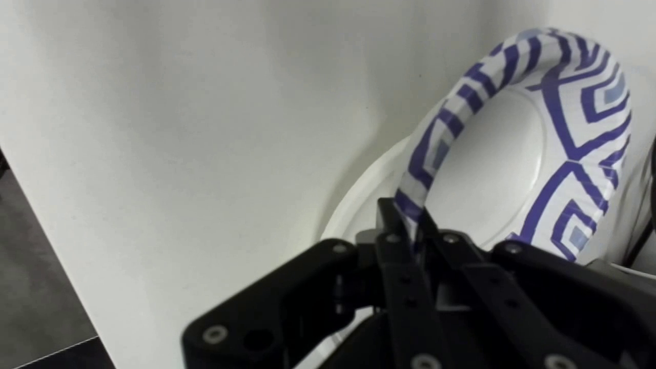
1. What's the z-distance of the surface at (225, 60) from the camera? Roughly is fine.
18 cm
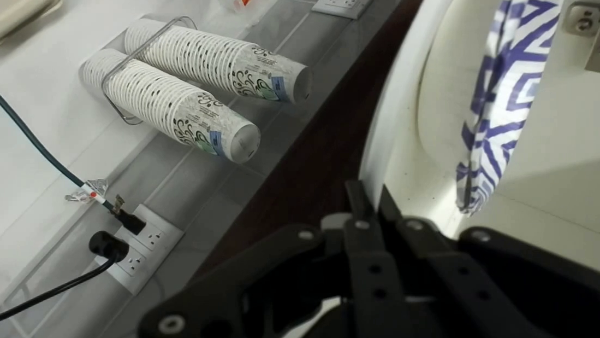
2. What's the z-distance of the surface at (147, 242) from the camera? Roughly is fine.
64 cm
